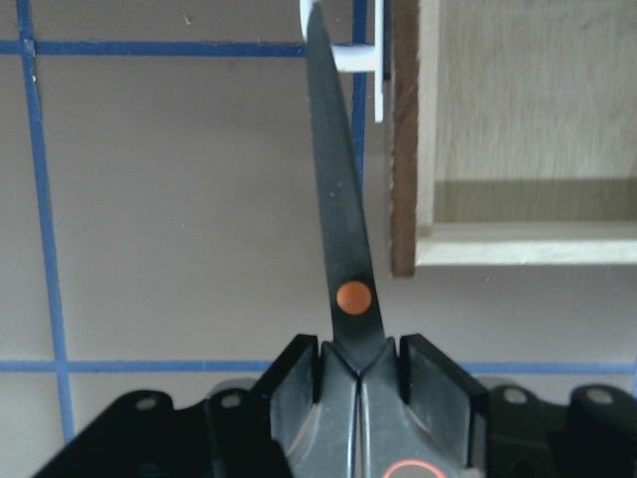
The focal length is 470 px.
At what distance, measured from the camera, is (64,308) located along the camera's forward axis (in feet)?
1.202

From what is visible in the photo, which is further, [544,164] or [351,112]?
[351,112]

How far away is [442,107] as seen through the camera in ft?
0.738

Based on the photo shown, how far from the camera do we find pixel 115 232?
1.163 feet

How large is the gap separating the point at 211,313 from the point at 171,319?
0.032 m

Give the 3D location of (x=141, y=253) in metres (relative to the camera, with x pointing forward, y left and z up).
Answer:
(0.358, 0.142, -0.012)

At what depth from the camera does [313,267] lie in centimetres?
36.1

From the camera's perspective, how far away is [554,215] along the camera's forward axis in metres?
0.229

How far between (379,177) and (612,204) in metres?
0.160

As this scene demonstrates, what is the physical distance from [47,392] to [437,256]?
0.349 metres

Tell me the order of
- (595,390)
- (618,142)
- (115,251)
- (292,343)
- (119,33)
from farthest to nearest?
(115,251)
(119,33)
(618,142)
(292,343)
(595,390)

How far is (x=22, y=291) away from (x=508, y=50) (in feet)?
1.239

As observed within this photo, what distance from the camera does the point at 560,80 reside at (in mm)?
217

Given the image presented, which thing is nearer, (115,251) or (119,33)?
(119,33)

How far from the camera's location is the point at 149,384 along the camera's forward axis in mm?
381

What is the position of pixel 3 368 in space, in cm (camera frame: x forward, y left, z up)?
(37.7, 26.3, -10.7)

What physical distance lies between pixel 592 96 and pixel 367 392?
17.8 cm

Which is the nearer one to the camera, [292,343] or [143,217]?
[292,343]

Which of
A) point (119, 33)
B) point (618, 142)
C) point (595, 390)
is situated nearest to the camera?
point (595, 390)

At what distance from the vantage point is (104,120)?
0.338m

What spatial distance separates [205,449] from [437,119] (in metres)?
0.182

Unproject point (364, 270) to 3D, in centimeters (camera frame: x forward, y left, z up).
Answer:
(14.0, -1.2, -1.0)

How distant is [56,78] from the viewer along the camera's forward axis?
1.089ft
